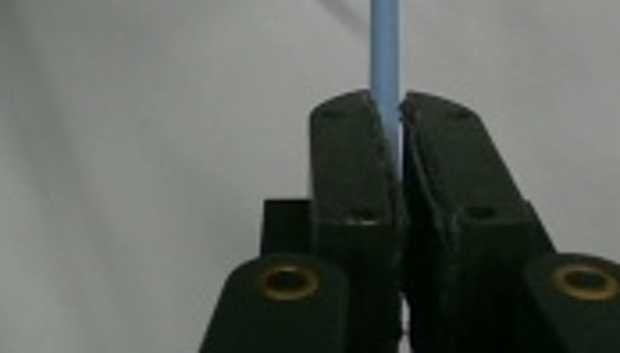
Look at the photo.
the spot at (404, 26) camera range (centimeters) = 17.3
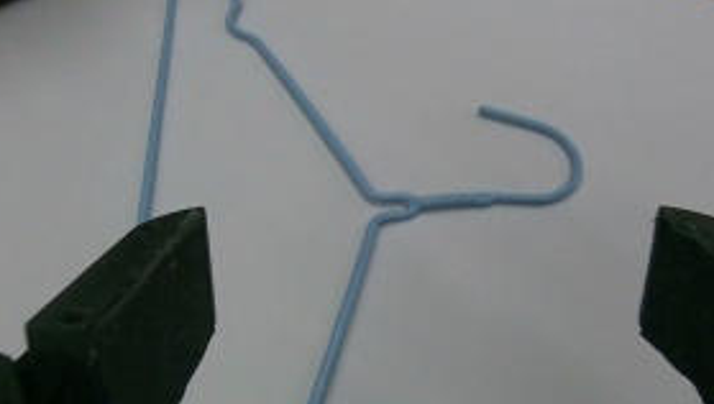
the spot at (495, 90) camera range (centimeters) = 27.9
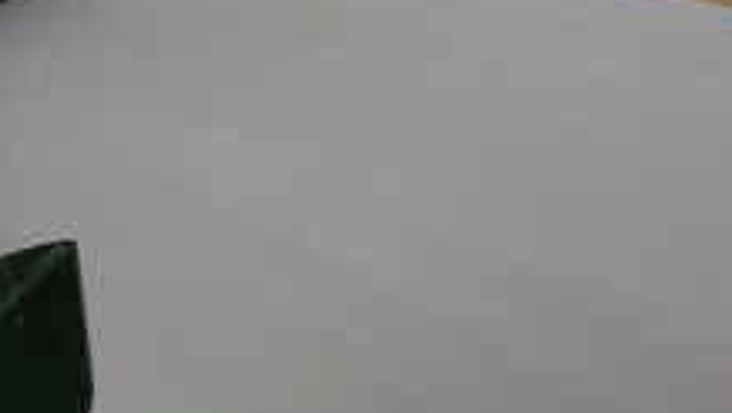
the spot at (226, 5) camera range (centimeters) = 42.3
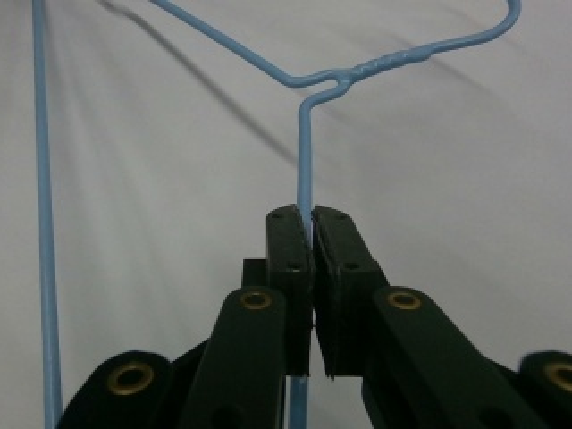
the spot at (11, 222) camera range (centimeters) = 15.7
